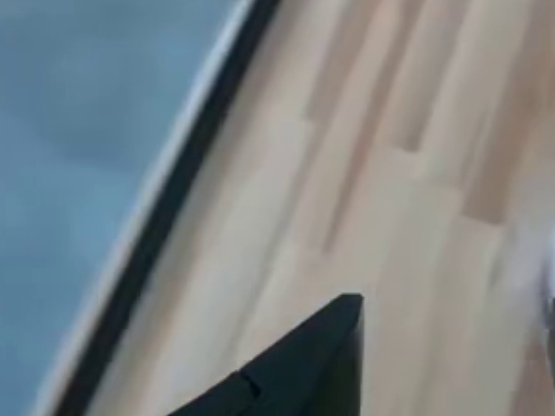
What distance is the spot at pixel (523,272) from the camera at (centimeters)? 49.9cm or so.
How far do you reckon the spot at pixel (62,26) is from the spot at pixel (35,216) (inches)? Estimated: 22.0in.
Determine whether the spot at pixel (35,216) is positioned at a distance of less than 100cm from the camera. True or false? False.
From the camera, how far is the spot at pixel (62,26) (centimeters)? 185.8cm from the camera.
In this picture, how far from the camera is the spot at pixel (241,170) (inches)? The camera is 23.4in from the spot at pixel (241,170).
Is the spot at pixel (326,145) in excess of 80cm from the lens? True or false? False.
